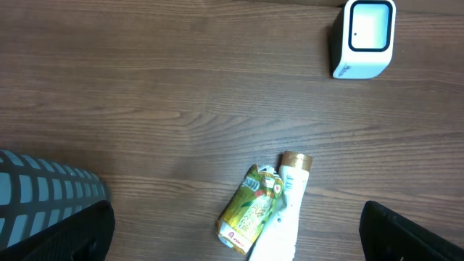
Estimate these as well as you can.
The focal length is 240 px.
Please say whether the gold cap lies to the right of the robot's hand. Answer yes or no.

Yes.

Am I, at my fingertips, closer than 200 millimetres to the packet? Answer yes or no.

No.

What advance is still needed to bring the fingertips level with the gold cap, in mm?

Looking down the gripper's axis, the fingertips are behind the gold cap by 248 millimetres.

